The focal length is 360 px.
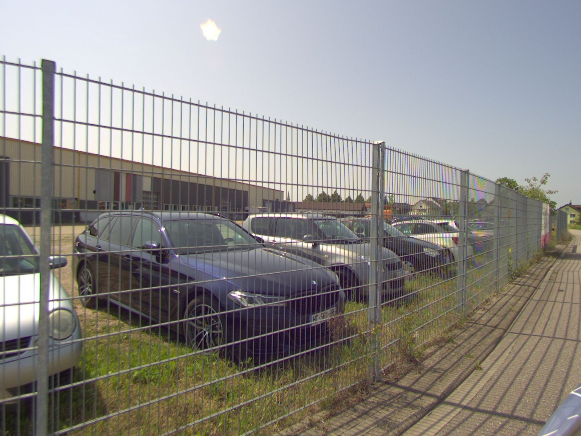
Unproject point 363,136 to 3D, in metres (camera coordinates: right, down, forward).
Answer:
(0.62, -0.66, 3.05)

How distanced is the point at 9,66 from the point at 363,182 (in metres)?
2.42

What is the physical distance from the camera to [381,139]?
3197 mm

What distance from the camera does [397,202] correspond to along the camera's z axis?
137 inches

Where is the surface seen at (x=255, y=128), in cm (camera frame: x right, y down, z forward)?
(-25, -61, 256)

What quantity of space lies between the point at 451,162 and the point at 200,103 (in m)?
3.58

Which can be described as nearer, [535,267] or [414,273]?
[414,273]

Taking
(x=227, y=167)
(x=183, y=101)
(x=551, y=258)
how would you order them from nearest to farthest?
(x=183, y=101)
(x=227, y=167)
(x=551, y=258)

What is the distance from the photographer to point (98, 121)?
68.2 inches

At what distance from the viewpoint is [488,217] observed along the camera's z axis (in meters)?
6.09

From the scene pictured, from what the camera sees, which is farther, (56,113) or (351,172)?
(351,172)

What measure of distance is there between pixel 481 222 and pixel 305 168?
4.29m

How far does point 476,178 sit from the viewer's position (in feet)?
17.9

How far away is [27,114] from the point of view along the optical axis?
1.57 meters

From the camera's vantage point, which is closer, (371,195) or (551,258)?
(371,195)

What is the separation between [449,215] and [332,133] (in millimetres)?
2460

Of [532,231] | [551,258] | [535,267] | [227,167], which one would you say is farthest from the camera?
[551,258]

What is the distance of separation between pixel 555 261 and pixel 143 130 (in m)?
14.0

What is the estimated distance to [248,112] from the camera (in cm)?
229

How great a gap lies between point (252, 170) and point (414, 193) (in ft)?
6.80

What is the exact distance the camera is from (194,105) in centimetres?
207

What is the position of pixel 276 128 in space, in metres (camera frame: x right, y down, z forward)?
(-0.09, -0.60, 2.48)

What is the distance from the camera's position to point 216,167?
221 cm
